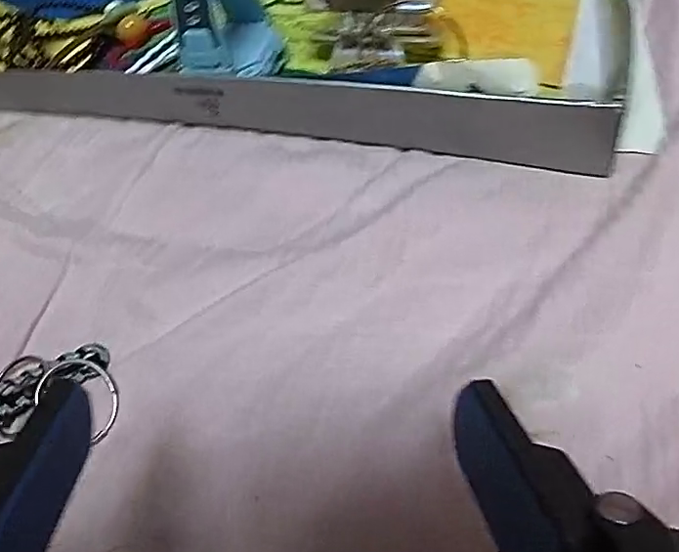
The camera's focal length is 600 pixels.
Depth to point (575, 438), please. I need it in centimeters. About 14.5 cm.
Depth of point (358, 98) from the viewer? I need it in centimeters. Estimated at 20.7 cm.
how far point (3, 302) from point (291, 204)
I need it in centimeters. I'd say 11.7 cm.
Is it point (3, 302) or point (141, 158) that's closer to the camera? It looks like point (3, 302) is nearer.
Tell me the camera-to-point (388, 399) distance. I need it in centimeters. Roughly 16.3 cm.
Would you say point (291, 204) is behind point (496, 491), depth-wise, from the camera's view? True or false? True.
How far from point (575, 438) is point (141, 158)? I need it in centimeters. Roughly 19.8 cm in a straight line.
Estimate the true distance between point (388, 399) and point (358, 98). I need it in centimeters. The distance is about 10.6 cm.
